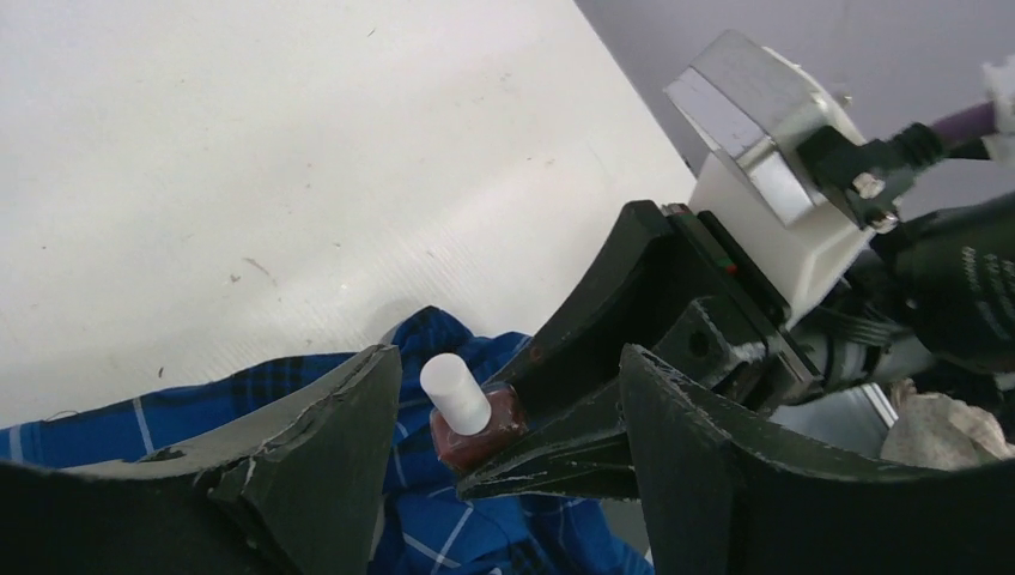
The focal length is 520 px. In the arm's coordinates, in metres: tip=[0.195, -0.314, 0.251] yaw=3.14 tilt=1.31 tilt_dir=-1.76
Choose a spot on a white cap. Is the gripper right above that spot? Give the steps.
White cap: at (449, 383)
Going straight down, the gripper lands at: (470, 370)
Error right in the image ~ -0.007 m
Error up in the image ~ -0.005 m
Image right, in the arm's axes = (cos(yaw), sin(yaw)) = (cos(3.14), sin(3.14)) = (-1.000, 0.002)
Image up, in the arm's axes = (-sin(yaw), cos(yaw)) = (-0.002, -1.000)
Move = error right * image right + error up * image up = -0.007 * (-1.000, 0.002) + (-0.005) * (-0.002, -1.000) = (0.007, 0.005) m
Target = tip + move = (0.195, -0.314) + (0.007, 0.005) = (0.202, -0.309) m
Length of the move = sqrt(0.007**2 + 0.005**2) = 0.009 m
Lined up (within 0.02 m)? 0.009 < 0.02, so yes
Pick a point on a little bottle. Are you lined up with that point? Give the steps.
Little bottle: at (476, 418)
Going straight down, the gripper lands at: (470, 370)
Error right in the image ~ 0.011 m
Error up in the image ~ -0.013 m
Image right, in the arm's axes = (cos(yaw), sin(yaw)) = (cos(3.14), sin(3.14)) = (-1.000, 0.002)
Image up, in the arm's axes = (-sin(yaw), cos(yaw)) = (-0.002, -1.000)
Move = error right * image right + error up * image up = 0.011 * (-1.000, 0.002) + (-0.013) * (-0.002, -1.000) = (-0.011, 0.013) m
Target = tip + move = (0.195, -0.314) + (-0.011, 0.013) = (0.184, -0.301) m
Length of the move = sqrt((-0.011)**2 + 0.013**2) = 0.017 m
Lined up (within 0.02 m)? 0.017 < 0.02, so yes
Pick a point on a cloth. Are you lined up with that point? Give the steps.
Cloth: at (530, 533)
Going straight down, the gripper lands at: (470, 370)
Error right in the image ~ 0.126 m
Error up in the image ~ -0.060 m
Image right, in the arm's axes = (cos(yaw), sin(yaw)) = (cos(3.14), sin(3.14)) = (-1.000, 0.002)
Image up, in the arm's axes = (-sin(yaw), cos(yaw)) = (-0.002, -1.000)
Move = error right * image right + error up * image up = 0.126 * (-1.000, 0.002) + (-0.060) * (-0.002, -1.000) = (-0.126, 0.060) m
Target = tip + move = (0.195, -0.314) + (-0.126, 0.060) = (0.069, -0.254) m
Length of the move = sqrt((-0.126)**2 + 0.060**2) = 0.140 m
Lined up (within 0.02 m)? 0.140 >= 0.02, so no
